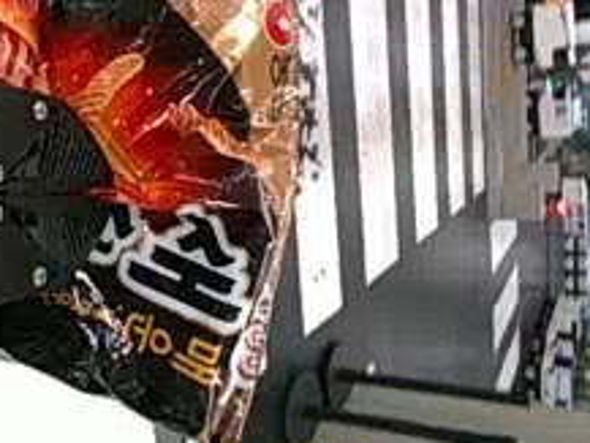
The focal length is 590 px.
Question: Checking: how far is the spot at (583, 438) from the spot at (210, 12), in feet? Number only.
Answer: 9

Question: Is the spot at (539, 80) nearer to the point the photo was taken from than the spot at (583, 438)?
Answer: no

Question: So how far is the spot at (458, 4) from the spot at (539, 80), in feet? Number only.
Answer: 13

